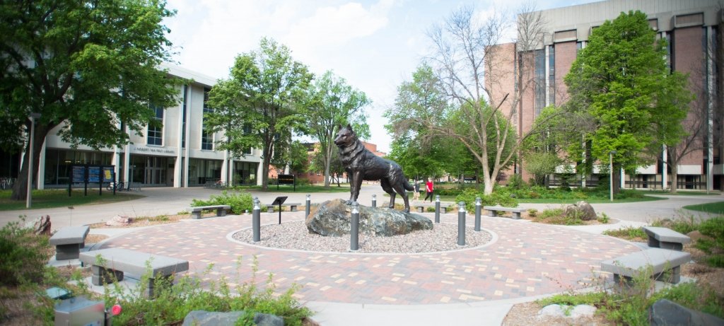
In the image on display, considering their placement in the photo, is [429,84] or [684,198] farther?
[684,198]

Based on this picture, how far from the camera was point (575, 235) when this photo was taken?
10.3 meters

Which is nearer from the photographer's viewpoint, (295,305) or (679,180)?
(295,305)

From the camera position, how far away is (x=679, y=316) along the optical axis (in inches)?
120

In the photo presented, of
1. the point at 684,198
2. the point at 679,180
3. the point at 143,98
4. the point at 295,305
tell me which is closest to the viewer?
the point at 295,305

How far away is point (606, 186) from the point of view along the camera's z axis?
1372 inches

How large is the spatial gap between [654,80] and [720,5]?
20.8 meters

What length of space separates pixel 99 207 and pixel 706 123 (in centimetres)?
5283

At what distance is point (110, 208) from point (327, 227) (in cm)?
1414

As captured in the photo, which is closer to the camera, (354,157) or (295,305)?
(295,305)

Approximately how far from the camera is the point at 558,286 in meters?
5.36

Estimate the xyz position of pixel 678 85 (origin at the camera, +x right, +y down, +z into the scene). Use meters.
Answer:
(27.28, -6.71, 30.64)

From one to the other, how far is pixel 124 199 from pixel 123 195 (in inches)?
132

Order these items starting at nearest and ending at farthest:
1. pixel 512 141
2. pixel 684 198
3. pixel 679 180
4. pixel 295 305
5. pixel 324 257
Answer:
1. pixel 295 305
2. pixel 324 257
3. pixel 684 198
4. pixel 512 141
5. pixel 679 180

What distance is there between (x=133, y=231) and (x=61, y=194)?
19.0m

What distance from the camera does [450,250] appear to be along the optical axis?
25.6ft

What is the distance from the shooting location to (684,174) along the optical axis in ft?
157

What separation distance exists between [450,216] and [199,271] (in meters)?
11.1

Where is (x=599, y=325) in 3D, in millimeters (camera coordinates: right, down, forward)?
(2424, 1657, 3621)

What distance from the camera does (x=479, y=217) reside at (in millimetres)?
10758

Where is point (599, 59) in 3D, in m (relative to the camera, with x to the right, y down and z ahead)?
(20.22, -8.80, 30.30)

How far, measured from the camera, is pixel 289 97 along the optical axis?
35.1m

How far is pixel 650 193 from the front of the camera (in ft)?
122
